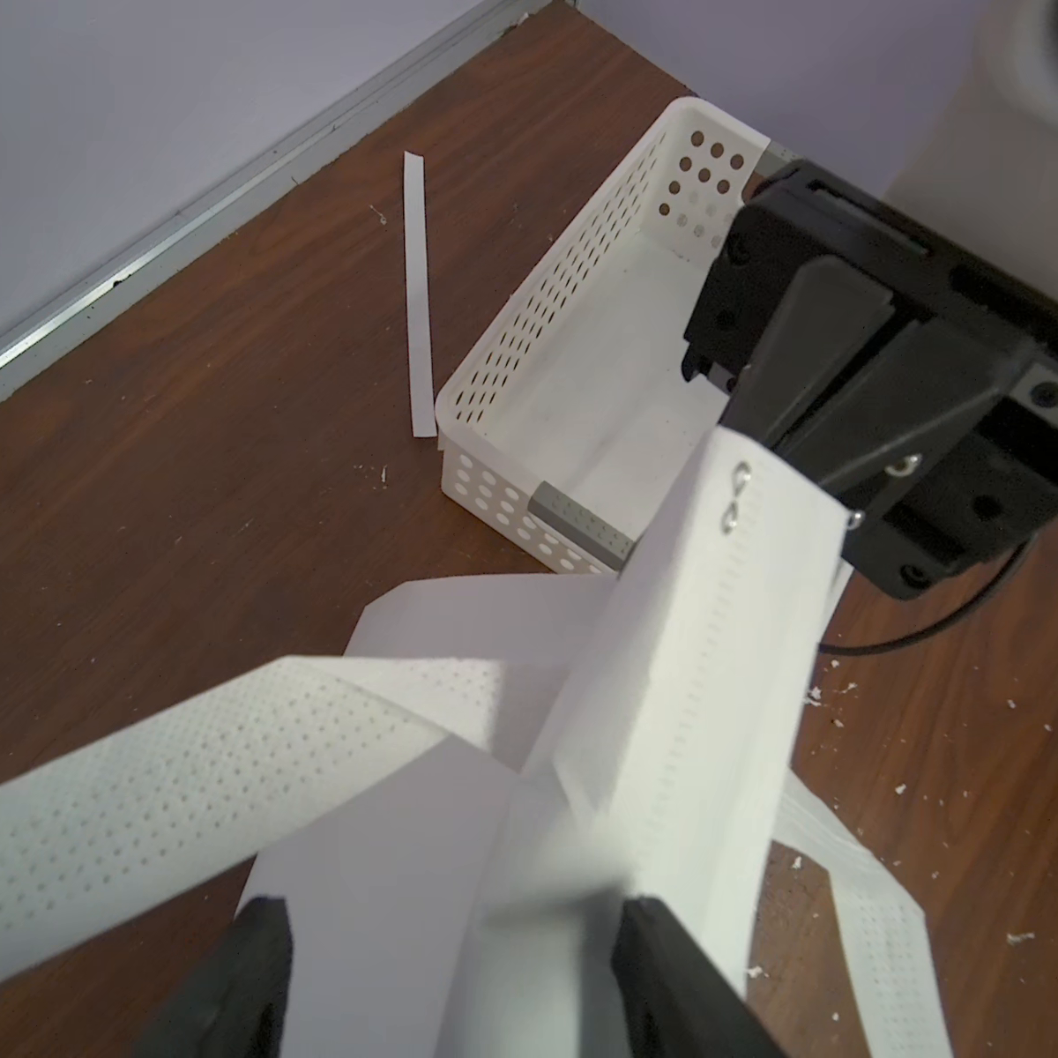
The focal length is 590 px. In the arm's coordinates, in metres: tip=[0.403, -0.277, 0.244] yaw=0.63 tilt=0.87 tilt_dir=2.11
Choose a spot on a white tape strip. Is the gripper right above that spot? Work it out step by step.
White tape strip: at (420, 380)
Where the gripper would land: (407, 845)
Gap right in the image: about 0.002 m
Gap up in the image: about 0.262 m
Image right, in the arm's axes = (cos(yaw), sin(yaw)) = (cos(0.63), sin(0.63)) = (0.808, 0.589)
Image up, in the arm's axes = (-sin(yaw), cos(yaw)) = (-0.589, 0.808)
Move = gap right * image right + gap up * image up = 0.002 * (0.808, 0.589) + 0.262 * (-0.589, 0.808) = (-0.153, 0.213) m
Target = tip + move = (0.403, -0.277) + (-0.153, 0.213) = (0.250, -0.064) m
Distance to move = sqrt((-0.153)^2 + 0.213^2) = 0.262 m
Lined up (within 0.02 m)? 0.262 >= 0.02, so no
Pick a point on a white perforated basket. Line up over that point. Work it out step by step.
White perforated basket: at (573, 420)
Where the gripper would land: (407, 845)
Gap right in the image: about 0.104 m
Gap up in the image: about 0.241 m
Image right, in the arm's axes = (cos(yaw), sin(yaw)) = (cos(0.63), sin(0.63)) = (0.808, 0.589)
Image up, in the arm's axes = (-sin(yaw), cos(yaw)) = (-0.589, 0.808)
Move = gap right * image right + gap up * image up = 0.104 * (0.808, 0.589) + 0.241 * (-0.589, 0.808) = (-0.058, 0.256) m
Target = tip + move = (0.403, -0.277) + (-0.058, 0.256) = (0.345, -0.021) m
Distance to move = sqrt((-0.058)^2 + 0.256^2) = 0.262 m
Lined up before the move (within 0.02 m)? 0.262 >= 0.02, so no
